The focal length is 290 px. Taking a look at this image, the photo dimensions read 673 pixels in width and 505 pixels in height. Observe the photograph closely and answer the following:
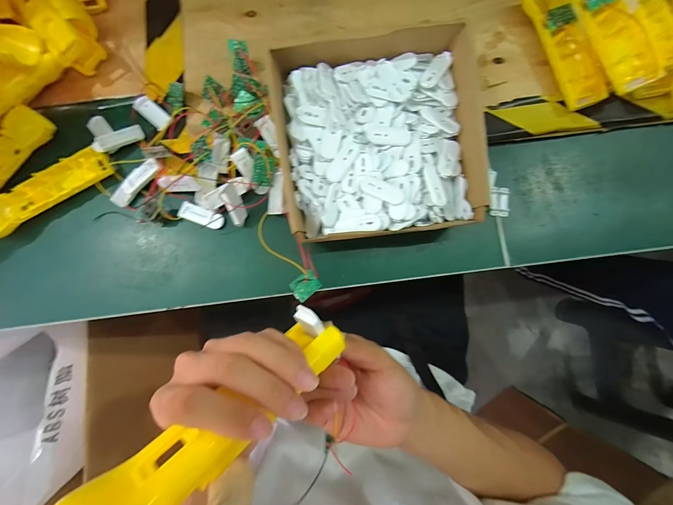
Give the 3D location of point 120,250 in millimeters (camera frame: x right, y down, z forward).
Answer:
(-276, -3, 370)

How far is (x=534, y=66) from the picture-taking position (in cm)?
36.6

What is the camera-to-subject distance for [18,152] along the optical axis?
0.370 metres

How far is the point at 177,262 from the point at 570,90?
0.527m

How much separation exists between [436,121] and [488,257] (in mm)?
172

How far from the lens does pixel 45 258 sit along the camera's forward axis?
0.381 m

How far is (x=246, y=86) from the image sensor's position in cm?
35.6

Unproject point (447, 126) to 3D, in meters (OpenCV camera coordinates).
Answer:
(0.126, -0.143, 0.330)

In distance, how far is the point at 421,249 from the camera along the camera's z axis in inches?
14.02

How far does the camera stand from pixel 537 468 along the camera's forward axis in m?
0.299

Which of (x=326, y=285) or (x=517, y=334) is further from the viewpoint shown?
(x=517, y=334)

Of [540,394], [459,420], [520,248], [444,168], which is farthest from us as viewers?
[540,394]

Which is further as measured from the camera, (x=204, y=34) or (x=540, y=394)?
(x=540, y=394)

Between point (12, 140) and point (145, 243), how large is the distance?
212mm

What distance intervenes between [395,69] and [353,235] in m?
0.190

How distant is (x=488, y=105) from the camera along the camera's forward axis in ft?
1.193

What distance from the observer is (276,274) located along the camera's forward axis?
1.217 feet

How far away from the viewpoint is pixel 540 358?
1.079 meters

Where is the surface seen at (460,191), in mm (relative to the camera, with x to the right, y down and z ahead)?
(141, -69, 330)

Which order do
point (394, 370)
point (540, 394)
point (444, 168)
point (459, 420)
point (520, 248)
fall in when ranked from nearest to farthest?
point (394, 370) → point (459, 420) → point (444, 168) → point (520, 248) → point (540, 394)

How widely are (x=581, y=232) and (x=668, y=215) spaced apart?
0.099 metres

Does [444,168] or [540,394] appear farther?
[540,394]

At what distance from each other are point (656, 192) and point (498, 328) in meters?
0.855
